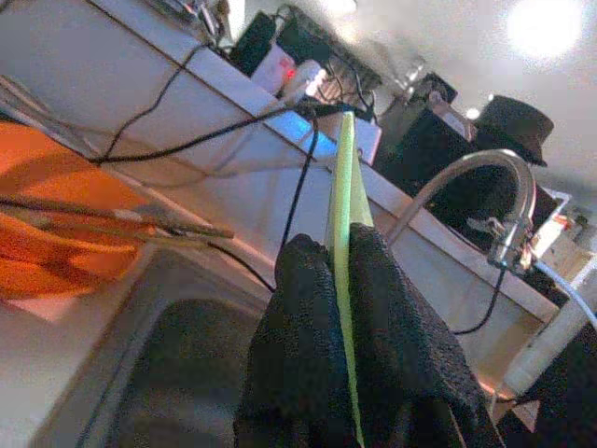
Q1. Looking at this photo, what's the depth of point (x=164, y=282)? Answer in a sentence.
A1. From the viewpoint of this photo, point (x=164, y=282) is 39.3 centimeters away.

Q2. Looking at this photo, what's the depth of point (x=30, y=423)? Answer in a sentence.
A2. From the viewpoint of this photo, point (x=30, y=423) is 20.2 centimeters away.

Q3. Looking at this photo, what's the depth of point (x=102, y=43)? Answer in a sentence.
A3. From the viewpoint of this photo, point (x=102, y=43) is 41.4 centimeters away.

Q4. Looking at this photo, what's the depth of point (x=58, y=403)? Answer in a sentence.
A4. From the viewpoint of this photo, point (x=58, y=403) is 22.0 centimeters away.

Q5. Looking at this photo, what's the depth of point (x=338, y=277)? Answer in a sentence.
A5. From the viewpoint of this photo, point (x=338, y=277) is 7.9 centimeters away.

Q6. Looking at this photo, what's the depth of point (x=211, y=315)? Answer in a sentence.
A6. From the viewpoint of this photo, point (x=211, y=315) is 43.4 centimeters away.

